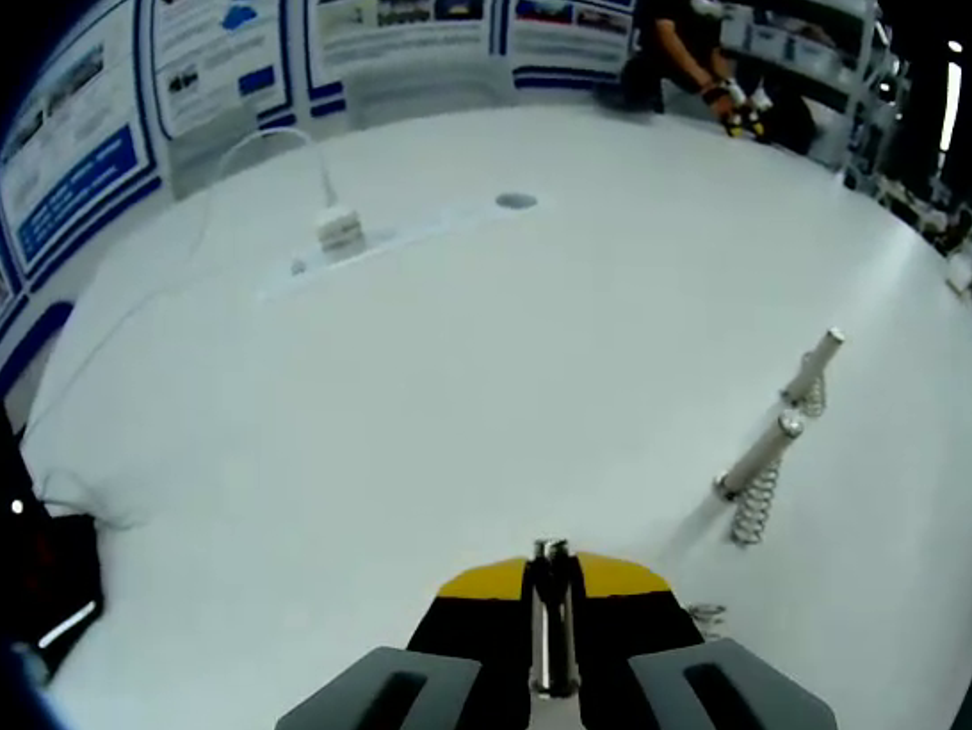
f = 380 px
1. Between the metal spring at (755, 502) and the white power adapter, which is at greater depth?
The white power adapter
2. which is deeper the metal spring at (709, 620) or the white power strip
The white power strip
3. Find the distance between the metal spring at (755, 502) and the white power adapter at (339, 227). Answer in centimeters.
Around 31.9 cm
